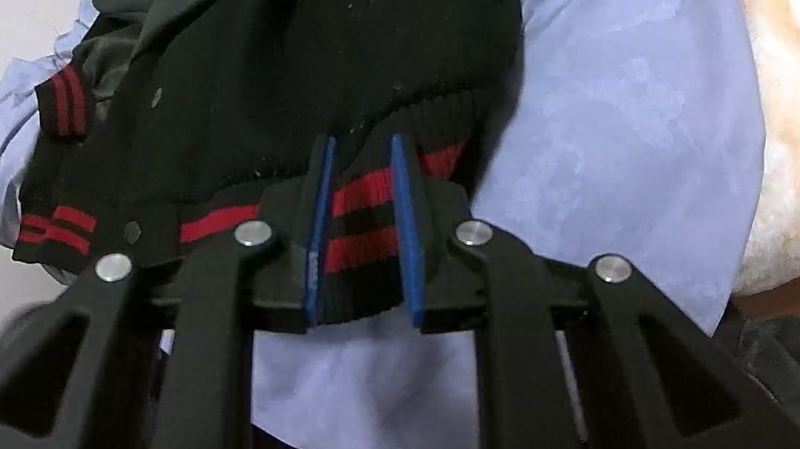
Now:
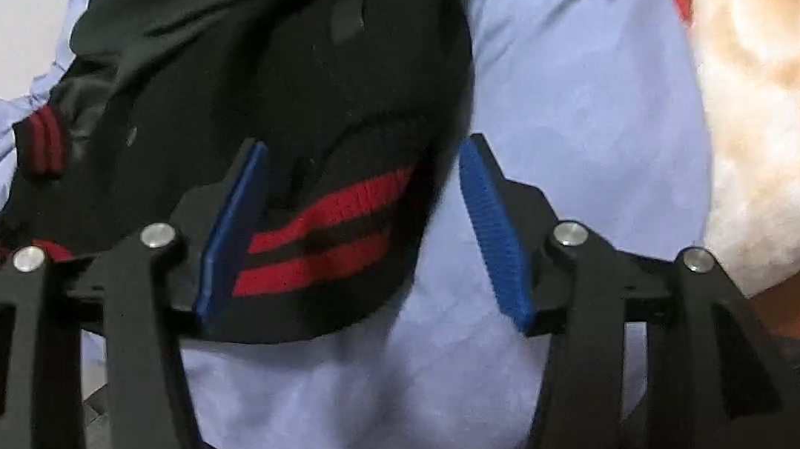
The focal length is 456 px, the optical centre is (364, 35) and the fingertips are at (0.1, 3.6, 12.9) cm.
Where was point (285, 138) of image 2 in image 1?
[320, 104]
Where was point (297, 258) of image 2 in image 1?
[339, 236]
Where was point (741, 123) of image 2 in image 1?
[794, 107]
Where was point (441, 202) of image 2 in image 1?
[487, 177]
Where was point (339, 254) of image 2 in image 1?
[384, 234]
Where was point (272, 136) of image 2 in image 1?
[307, 103]
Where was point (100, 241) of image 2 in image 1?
[123, 204]
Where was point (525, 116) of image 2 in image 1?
[579, 88]
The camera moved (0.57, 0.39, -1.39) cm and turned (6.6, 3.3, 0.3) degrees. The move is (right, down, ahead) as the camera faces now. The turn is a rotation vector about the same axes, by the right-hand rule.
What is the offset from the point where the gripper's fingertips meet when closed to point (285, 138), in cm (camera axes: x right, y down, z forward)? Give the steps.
Match in image 1: (320, 104)
Lens distortion: too large to triangulate
Depth by eye ≈ 19.6 cm
Right of the camera ≈ -3.5 cm
Down from the camera ≈ 4.6 cm
Offset = (right, down, depth) − fingertips = (-3.5, 4.6, 19.6) − (0.1, 3.6, 12.9) = (-3.6, 1.0, 6.7) cm
Between the fingers? no
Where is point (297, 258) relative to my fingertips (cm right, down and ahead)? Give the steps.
Match in image 1: (339, 236)
Lens distortion: too large to triangulate
Depth by eye ≈ 14.0 cm
Right of the camera ≈ -2.3 cm
Down from the camera ≈ 7.6 cm
Offset = (right, down, depth) − fingertips = (-2.3, 7.6, 14.0) − (0.1, 3.6, 12.9) = (-2.4, 4.0, 1.1) cm
Between the fingers? no
